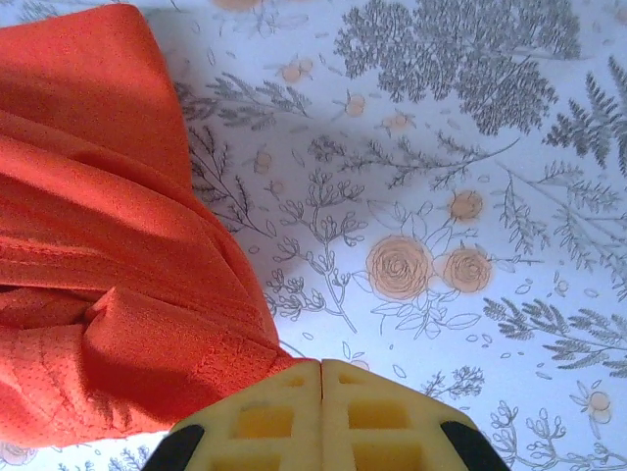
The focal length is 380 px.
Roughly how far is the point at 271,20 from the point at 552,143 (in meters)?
0.197

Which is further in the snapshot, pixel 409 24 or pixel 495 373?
pixel 409 24

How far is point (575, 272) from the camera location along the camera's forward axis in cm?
22.6

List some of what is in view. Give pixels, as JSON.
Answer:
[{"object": "t-shirt", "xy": [108, 285]}]

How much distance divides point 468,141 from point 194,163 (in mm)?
174

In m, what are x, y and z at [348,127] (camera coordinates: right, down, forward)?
(0.020, -0.069, 0.243)

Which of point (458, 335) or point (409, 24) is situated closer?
point (458, 335)

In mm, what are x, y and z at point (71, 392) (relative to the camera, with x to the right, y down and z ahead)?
(-76, 48, 117)

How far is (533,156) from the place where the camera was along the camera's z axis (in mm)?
235

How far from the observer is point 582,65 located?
0.240 metres

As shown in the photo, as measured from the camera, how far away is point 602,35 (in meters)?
0.241

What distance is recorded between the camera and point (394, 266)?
23.2 cm

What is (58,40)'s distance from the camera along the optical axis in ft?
0.718

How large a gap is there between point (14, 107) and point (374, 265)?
225 millimetres

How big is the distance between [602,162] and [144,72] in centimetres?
28.1

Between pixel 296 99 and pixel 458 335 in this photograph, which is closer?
pixel 458 335

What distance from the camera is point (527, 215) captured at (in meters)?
0.231

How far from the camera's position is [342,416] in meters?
0.066
